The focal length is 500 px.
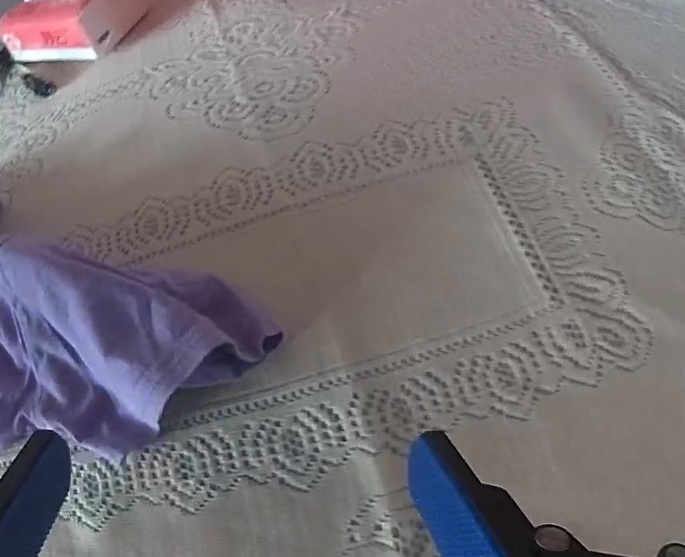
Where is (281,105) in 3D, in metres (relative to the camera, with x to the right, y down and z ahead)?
(-0.034, -0.105, 0.286)

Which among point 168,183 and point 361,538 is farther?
point 168,183

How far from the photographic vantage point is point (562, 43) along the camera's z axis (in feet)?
0.98

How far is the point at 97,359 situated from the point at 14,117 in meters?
0.27

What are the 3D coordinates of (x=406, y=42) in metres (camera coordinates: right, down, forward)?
(0.049, -0.157, 0.306)

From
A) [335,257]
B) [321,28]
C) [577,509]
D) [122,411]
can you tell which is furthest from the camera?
[321,28]

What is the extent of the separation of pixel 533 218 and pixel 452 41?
14.7 cm

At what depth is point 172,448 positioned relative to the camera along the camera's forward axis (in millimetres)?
195

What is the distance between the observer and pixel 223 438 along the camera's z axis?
196mm

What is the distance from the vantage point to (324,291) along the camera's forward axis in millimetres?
225

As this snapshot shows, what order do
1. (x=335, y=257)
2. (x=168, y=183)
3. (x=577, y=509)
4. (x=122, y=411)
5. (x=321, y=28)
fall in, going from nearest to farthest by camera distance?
(x=577, y=509)
(x=122, y=411)
(x=335, y=257)
(x=168, y=183)
(x=321, y=28)

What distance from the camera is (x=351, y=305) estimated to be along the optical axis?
0.22 m

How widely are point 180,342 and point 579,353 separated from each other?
17.0 centimetres

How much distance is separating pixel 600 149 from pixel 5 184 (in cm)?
38.6

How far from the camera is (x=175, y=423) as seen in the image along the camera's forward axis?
19.9 cm

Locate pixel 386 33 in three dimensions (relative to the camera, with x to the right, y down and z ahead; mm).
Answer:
(37, -168, 313)

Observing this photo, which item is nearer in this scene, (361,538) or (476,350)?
(361,538)

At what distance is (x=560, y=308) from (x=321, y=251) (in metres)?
0.12

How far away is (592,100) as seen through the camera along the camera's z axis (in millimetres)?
272

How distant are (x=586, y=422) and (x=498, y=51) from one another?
0.23 m

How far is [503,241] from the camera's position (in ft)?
0.75

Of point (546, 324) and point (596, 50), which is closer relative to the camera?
point (546, 324)

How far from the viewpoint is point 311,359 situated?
21.0 cm
